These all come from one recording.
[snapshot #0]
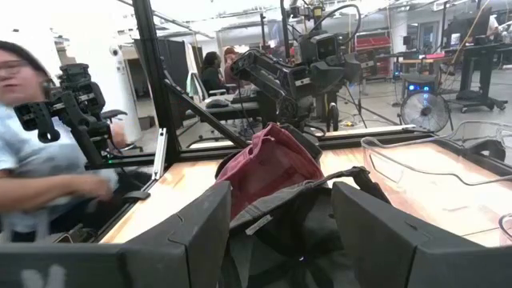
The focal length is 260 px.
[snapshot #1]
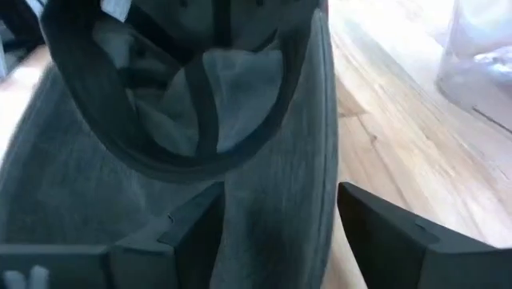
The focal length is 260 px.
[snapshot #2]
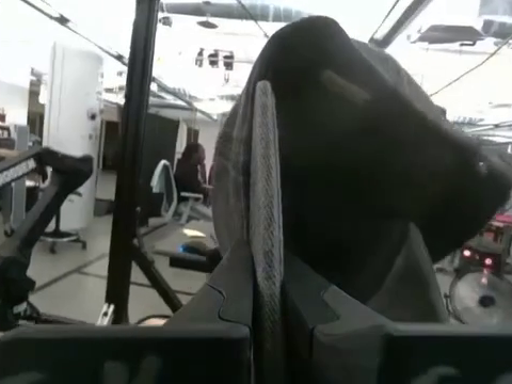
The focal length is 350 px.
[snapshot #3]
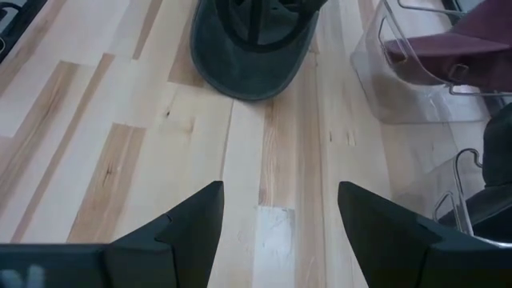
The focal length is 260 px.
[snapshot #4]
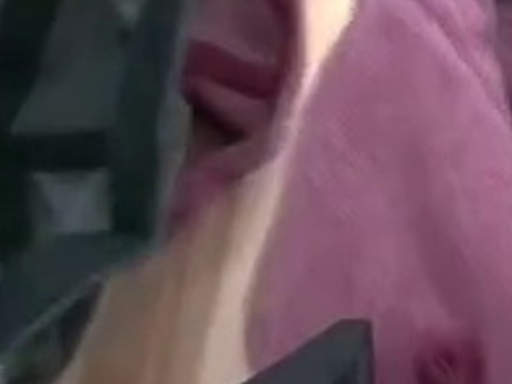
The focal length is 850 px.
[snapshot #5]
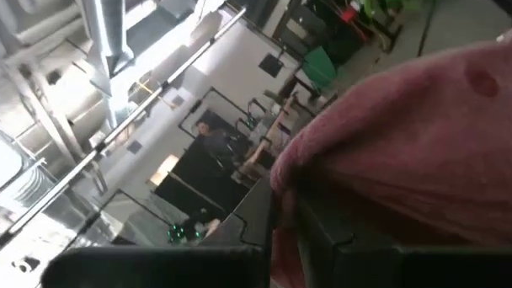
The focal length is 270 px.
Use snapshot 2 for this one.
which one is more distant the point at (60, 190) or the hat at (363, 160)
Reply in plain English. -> I'd go with the point at (60, 190).
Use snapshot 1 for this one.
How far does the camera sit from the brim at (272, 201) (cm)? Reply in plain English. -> I'd estimate 10.2 cm.
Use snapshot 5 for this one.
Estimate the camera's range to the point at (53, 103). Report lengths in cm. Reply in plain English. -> Looks like 303.3 cm.
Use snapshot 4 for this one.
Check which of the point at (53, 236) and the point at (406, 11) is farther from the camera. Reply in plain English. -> The point at (53, 236) is more distant.
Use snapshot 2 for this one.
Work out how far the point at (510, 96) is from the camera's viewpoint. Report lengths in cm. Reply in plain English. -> The depth is 440.5 cm.
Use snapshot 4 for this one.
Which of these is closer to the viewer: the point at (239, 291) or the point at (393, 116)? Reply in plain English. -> Should be the point at (393, 116).
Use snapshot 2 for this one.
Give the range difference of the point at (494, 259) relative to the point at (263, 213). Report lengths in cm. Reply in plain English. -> 421.7 cm farther.
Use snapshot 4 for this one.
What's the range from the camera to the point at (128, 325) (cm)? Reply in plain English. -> Around 32.3 cm.
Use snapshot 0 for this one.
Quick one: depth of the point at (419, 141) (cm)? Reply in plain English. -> Around 70.2 cm.
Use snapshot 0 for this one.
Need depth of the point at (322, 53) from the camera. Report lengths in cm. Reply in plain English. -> Its depth is about 54.8 cm.
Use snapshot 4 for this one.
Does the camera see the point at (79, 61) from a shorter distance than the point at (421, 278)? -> No.
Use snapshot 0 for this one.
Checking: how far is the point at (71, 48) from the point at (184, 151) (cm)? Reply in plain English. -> Just about 404.6 cm.
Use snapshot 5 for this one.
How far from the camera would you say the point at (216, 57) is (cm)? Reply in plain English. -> Depth: 437.3 cm.
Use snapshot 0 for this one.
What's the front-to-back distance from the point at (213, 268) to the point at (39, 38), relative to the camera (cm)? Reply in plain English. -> Around 369.8 cm, I think.
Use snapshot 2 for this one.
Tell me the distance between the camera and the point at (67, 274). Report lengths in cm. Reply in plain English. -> 296.0 cm or so.
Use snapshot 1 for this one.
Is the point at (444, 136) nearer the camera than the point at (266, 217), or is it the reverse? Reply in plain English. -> Closer: the point at (266, 217)
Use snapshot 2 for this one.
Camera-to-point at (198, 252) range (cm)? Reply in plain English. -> Roughly 117.5 cm.
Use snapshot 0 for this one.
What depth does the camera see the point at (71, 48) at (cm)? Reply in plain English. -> Estimated at 369.9 cm.
